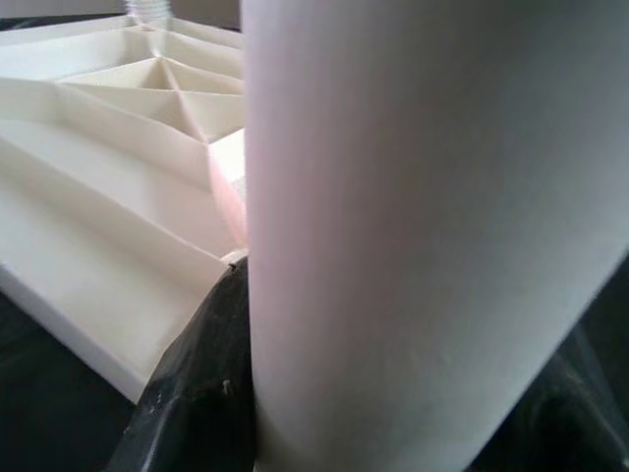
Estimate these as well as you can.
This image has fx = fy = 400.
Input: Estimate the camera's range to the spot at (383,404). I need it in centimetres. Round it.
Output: 5
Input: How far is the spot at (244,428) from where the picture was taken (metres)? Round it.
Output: 0.06
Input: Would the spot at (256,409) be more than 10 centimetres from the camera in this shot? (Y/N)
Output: N
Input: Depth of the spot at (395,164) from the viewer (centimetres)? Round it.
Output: 4
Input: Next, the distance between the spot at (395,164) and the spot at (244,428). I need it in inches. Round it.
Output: 2
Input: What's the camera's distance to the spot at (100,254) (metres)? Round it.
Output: 0.18
